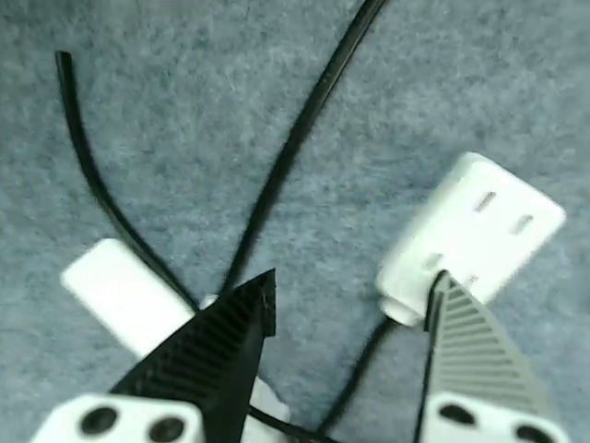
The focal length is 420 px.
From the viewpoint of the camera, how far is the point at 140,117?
0.136m

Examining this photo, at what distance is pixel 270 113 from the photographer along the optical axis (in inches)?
5.09

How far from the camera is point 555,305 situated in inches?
5.12

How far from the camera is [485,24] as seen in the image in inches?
4.45

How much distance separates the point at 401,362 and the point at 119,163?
117 millimetres

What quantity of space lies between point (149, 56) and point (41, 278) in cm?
9.5

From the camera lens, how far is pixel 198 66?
12.9cm

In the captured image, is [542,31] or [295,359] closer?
[542,31]

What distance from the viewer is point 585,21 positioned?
109 mm

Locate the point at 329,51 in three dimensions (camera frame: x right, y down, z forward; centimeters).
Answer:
(1.2, -4.8, 12.2)

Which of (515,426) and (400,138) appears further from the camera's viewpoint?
(400,138)

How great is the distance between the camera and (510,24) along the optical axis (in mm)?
112

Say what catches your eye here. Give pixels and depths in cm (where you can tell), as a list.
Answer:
- thin black cable [295,149]
- white plastic outlet socket block [475,232]: 12.4 cm

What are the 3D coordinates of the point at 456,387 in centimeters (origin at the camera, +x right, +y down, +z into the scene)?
(3.3, 3.3, 8.2)

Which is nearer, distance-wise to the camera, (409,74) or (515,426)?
(515,426)

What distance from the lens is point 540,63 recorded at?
0.114 metres

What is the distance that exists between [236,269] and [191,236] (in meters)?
0.019
